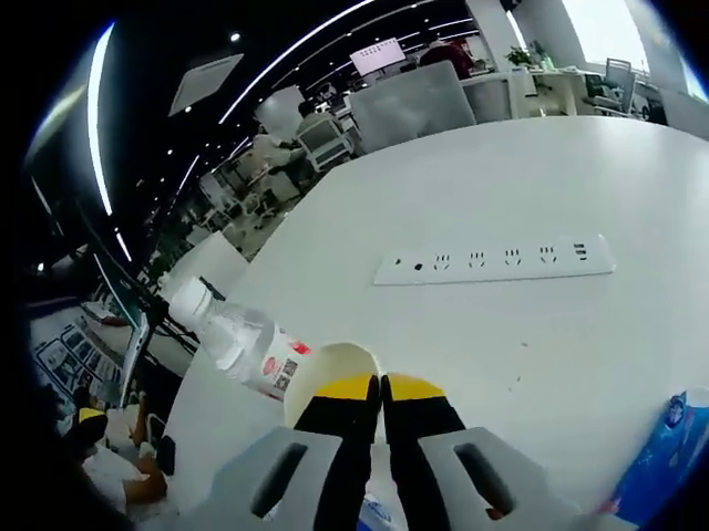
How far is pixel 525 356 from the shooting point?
16.0cm

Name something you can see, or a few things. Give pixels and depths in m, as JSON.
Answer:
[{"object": "white power strip", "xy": [493, 259], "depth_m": 0.247}]

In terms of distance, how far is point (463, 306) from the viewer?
0.743ft

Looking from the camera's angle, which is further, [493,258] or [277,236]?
[277,236]

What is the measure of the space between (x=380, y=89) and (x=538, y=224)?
83.4 cm

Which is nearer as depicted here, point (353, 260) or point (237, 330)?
point (237, 330)

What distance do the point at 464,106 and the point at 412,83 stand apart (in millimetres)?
215

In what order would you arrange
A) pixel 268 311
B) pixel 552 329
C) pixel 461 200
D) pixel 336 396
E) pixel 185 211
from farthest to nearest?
pixel 185 211 → pixel 268 311 → pixel 461 200 → pixel 552 329 → pixel 336 396

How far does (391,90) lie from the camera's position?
713mm

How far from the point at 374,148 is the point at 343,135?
1.81 m

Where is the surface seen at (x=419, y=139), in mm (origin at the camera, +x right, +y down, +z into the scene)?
(153, -441, 702)

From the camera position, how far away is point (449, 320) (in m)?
0.22

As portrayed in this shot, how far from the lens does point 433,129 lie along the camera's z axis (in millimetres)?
748

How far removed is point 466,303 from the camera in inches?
8.93

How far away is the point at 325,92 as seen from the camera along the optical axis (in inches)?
100.67

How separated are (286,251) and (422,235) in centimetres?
33.9

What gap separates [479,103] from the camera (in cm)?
75.3

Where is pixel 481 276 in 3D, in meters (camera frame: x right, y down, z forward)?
(0.117, 0.007, 0.239)
